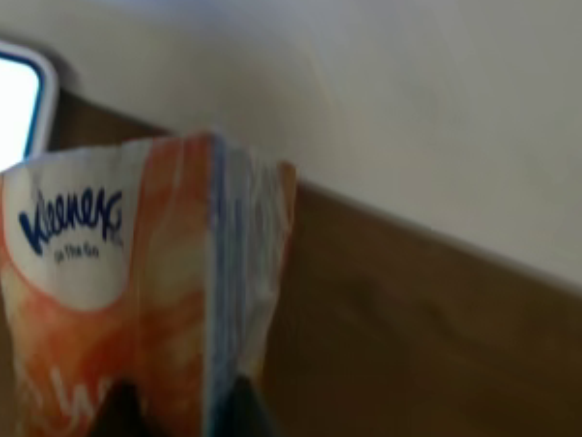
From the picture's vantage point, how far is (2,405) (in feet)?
1.309

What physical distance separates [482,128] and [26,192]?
0.434 metres

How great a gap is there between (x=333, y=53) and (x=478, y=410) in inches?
13.57

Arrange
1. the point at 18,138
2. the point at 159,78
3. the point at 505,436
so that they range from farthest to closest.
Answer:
the point at 505,436
the point at 159,78
the point at 18,138

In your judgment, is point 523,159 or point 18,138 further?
point 523,159

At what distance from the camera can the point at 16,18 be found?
16.89 inches

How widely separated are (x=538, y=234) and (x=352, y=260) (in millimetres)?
170

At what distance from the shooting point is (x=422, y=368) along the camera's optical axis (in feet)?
1.879

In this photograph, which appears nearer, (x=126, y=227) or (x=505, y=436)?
(x=126, y=227)

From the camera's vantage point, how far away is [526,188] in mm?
548

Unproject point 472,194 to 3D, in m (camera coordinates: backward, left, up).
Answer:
(-0.565, -0.150, 0.021)

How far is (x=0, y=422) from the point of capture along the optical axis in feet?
1.295

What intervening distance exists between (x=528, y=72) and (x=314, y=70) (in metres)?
0.135

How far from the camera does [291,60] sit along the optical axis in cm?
44.1

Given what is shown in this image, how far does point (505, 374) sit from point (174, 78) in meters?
0.399

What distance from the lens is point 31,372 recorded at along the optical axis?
0.317 ft

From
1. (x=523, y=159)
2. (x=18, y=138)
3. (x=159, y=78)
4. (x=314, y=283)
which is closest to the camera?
(x=18, y=138)

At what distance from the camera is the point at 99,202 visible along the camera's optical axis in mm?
87

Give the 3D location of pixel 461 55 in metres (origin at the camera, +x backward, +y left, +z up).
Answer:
(-0.420, -0.105, 0.104)

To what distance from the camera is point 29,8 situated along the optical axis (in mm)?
418

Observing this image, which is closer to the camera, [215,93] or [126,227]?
[126,227]

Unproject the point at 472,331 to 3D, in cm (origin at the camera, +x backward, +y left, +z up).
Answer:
(-61.2, -16.1, -10.3)

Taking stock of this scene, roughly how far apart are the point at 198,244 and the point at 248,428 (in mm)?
23
